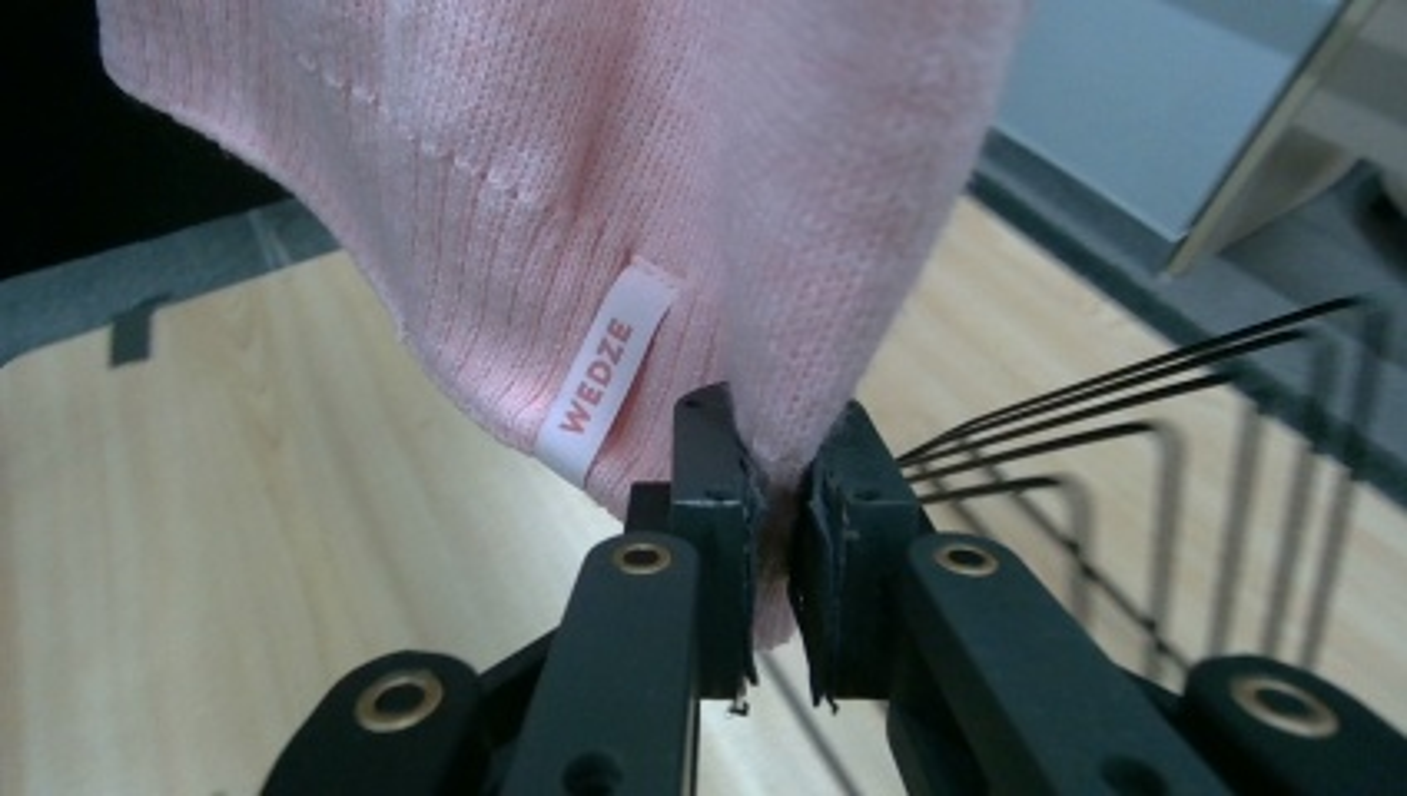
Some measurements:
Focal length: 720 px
the white WEDZE label seen at [605, 373] grip opening: 0.012 m
depth of the white WEDZE label seen at [605, 373]: 0.138 m
